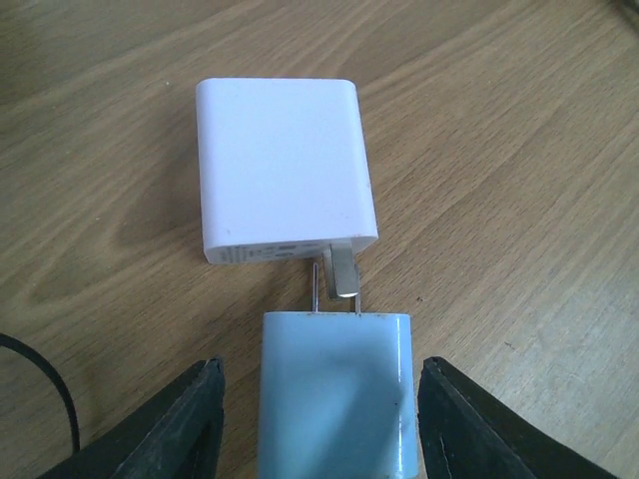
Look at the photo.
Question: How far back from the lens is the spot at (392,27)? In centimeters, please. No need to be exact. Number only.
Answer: 16

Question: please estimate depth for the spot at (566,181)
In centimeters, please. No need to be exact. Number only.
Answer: 16

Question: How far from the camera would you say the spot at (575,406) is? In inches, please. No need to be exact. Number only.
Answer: 5

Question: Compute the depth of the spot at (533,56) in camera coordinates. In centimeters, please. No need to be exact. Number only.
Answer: 17

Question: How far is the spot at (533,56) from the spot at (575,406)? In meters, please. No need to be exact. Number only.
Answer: 0.15

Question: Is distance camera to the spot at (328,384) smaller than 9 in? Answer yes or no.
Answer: Yes

